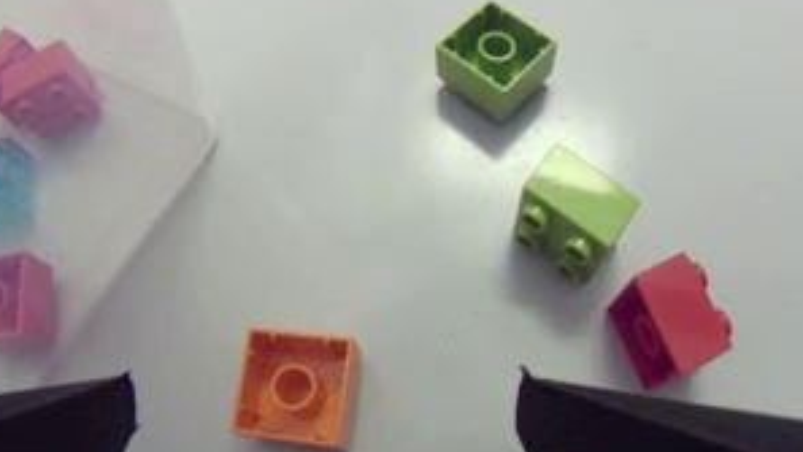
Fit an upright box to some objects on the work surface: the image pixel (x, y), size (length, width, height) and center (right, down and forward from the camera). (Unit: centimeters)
red toy block: [666, 323], [3.1, 2.3, 3.1], [8.0, 3.0, 17.2] cm
green toy block: [571, 212], [3.1, 2.5, 3.1], [5.2, -0.1, 18.7] cm
orange toy block: [296, 388], [3.3, 3.1, 2.3], [-2.9, 4.9, 17.6] cm
green toy block: [493, 60], [3.7, 3.5, 2.3], [3.5, -5.8, 21.7] cm

